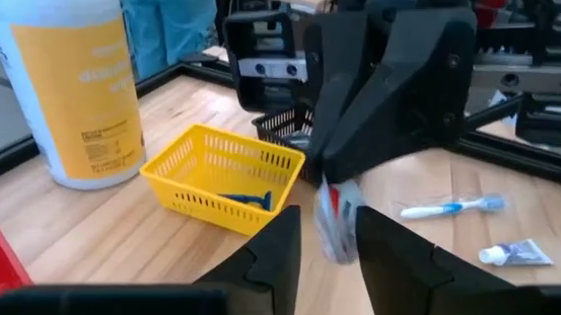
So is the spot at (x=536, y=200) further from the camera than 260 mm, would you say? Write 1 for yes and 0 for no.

1

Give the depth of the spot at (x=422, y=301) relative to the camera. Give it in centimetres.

It's about 5.8 cm away.

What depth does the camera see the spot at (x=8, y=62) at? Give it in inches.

12.1 in or so.

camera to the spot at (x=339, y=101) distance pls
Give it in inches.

It's 4.4 in away.

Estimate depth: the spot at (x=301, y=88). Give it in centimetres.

18.6 cm from the camera.

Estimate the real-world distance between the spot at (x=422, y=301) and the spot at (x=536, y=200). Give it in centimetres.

Just about 53.8 cm.

